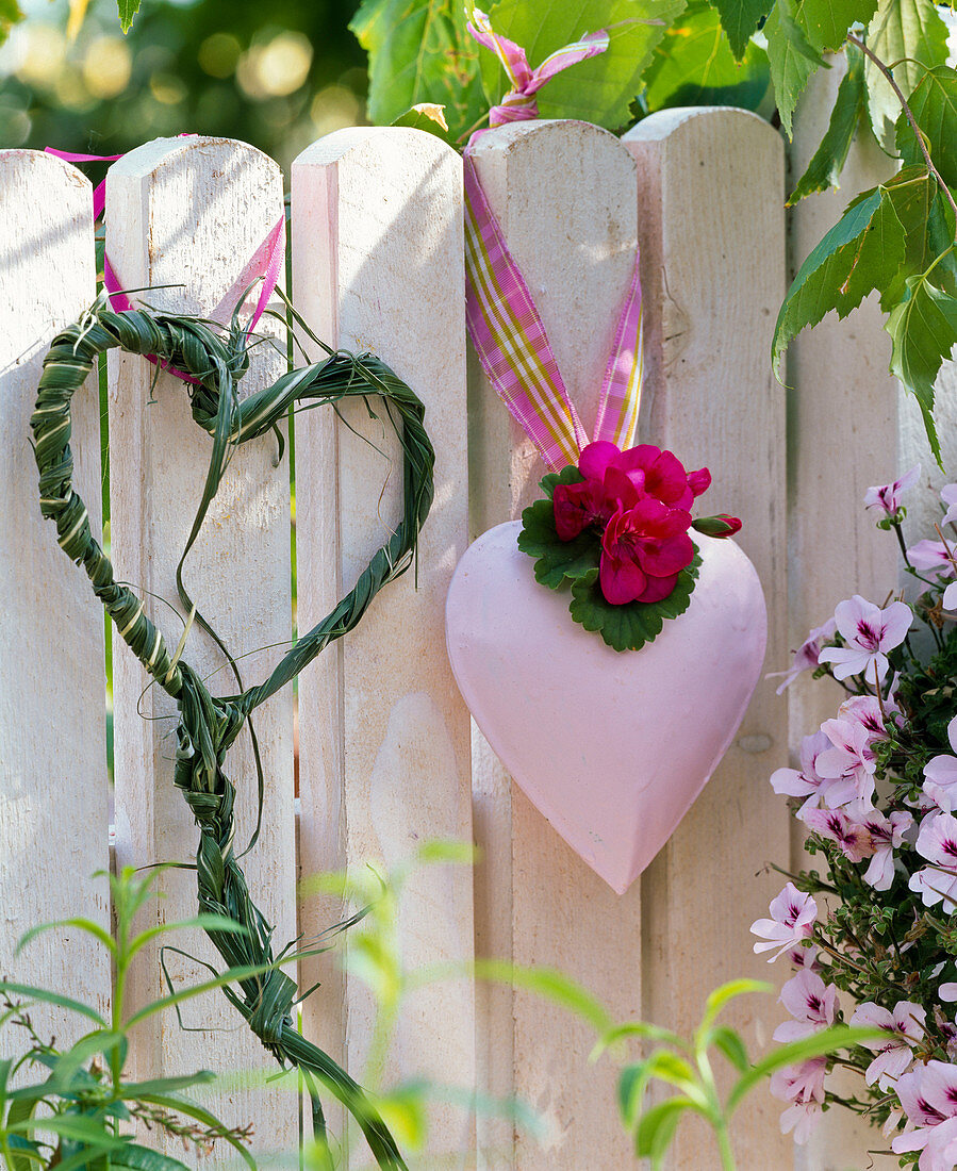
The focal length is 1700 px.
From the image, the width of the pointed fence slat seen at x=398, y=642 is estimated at 0.068 metres.
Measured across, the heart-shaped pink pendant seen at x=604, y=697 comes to 0.140 metres.
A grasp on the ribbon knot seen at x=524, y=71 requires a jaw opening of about 0.060 metres.
